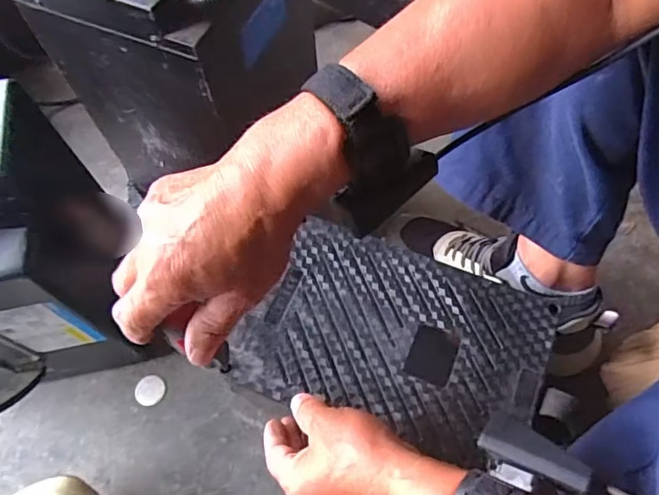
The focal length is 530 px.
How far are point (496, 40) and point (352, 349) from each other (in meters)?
0.286

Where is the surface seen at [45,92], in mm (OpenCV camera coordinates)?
(-440, -241, 823)

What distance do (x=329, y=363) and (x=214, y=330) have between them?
0.166m

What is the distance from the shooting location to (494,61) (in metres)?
0.278

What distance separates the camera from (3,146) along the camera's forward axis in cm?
40.0

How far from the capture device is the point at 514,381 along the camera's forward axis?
45.2 centimetres

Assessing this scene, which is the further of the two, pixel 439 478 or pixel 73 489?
pixel 73 489

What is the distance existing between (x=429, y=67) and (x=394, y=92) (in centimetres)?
2.2

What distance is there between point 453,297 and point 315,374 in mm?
144

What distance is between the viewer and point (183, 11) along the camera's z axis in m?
0.407

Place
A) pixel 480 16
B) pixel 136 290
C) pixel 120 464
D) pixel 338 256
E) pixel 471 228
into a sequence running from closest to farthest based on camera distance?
pixel 480 16
pixel 136 290
pixel 338 256
pixel 120 464
pixel 471 228

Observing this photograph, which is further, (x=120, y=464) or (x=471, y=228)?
(x=471, y=228)

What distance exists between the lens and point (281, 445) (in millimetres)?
421

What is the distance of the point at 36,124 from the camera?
45.0cm

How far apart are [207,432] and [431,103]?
1.498ft

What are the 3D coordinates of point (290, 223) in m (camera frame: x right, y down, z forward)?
(-0.022, -0.013, 0.296)

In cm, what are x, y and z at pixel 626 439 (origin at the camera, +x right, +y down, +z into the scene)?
(21.3, 13.8, 38.2)

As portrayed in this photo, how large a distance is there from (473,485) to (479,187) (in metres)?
0.266

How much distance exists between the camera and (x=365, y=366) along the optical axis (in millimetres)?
462

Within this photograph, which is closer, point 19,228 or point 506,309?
point 19,228

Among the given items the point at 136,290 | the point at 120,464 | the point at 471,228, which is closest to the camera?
the point at 136,290

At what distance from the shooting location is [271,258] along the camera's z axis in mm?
302

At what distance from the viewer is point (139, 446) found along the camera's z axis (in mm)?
588
